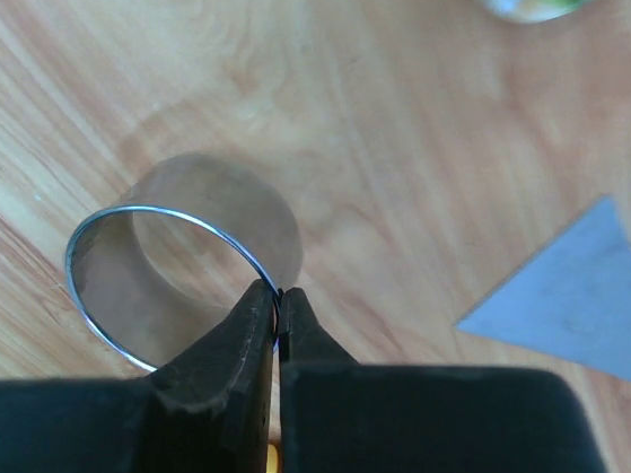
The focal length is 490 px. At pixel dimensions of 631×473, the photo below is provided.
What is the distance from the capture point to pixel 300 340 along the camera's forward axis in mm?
99

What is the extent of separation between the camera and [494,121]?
17.3 centimetres

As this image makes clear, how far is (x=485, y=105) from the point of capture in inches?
6.67

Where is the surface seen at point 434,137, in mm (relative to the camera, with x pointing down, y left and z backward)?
(-35, -42, -174)

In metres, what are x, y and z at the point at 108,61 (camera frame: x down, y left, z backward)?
(-0.055, 0.065, -0.148)

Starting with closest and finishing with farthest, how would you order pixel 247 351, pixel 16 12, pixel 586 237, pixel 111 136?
pixel 247 351 → pixel 16 12 → pixel 111 136 → pixel 586 237

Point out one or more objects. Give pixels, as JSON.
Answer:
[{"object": "metal ring cutter", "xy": [106, 294]}]

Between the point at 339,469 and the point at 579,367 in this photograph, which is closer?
the point at 339,469

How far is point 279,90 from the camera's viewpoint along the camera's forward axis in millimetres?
159

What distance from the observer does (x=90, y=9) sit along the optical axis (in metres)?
0.139

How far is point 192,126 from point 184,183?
0.027 metres

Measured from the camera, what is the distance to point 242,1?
0.143 m

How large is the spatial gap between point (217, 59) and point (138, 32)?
2.5cm

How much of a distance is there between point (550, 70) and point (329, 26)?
0.077 metres

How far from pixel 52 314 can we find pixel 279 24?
0.147 meters

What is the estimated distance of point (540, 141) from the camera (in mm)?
179

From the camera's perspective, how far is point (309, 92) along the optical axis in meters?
0.160

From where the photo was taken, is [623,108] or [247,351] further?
[623,108]
